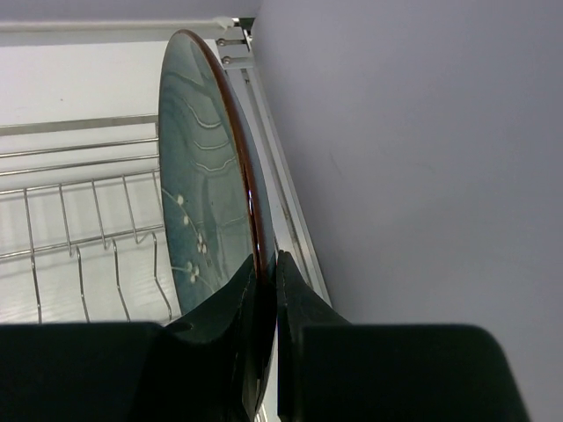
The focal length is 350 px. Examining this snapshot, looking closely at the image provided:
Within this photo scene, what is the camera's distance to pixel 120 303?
14.22 inches

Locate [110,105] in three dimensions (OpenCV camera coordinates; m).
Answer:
(-0.206, -0.129, 0.412)

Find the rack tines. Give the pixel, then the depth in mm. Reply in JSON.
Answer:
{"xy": [80, 221], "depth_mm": 368}

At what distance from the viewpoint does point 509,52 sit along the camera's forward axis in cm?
20.0

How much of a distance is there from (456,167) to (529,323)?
4.48 inches

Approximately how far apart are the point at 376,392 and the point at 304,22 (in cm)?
41.8

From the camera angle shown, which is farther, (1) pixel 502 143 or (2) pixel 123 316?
(2) pixel 123 316

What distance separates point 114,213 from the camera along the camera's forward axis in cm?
38.2

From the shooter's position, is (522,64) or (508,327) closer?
(522,64)

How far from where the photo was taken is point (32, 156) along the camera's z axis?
0.370 metres

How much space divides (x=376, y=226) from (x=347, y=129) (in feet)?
0.336

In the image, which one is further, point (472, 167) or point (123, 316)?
point (123, 316)

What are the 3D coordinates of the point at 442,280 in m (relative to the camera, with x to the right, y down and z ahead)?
(0.130, 0.055, 0.284)

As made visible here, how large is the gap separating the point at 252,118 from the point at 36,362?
47.7 centimetres

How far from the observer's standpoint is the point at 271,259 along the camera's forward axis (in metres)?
0.125

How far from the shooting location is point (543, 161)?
197 mm

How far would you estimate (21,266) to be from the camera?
13.40 inches

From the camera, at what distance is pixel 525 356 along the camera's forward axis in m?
0.231
